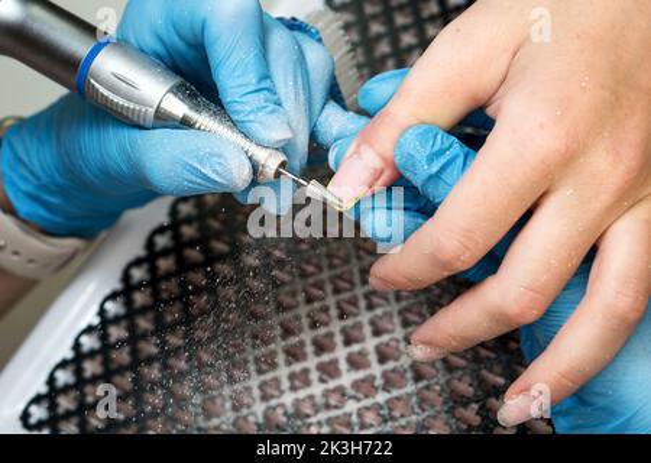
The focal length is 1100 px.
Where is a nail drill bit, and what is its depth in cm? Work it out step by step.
Pixel: (316, 191)
Edge pixels: (278, 170), (346, 209)
Size in the image = sqrt((346 - 278)^2 + (209 - 170)^2) = 78 px
Actual size ≈ 2.3 cm
Depth = focal length * actual size / size in the image = 1100 * 2.3 / 78 = 32.4 cm
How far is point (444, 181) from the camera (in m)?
0.32
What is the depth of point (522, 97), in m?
0.32
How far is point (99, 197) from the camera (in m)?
0.40
